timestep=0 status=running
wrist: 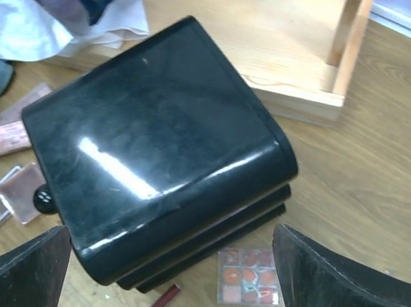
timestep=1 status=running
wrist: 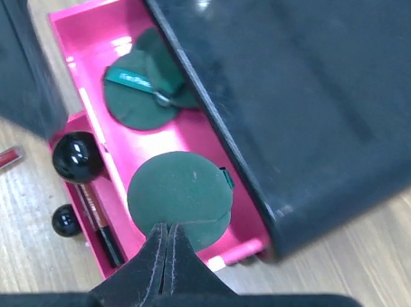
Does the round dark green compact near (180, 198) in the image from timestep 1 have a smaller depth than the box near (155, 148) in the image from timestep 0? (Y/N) Y
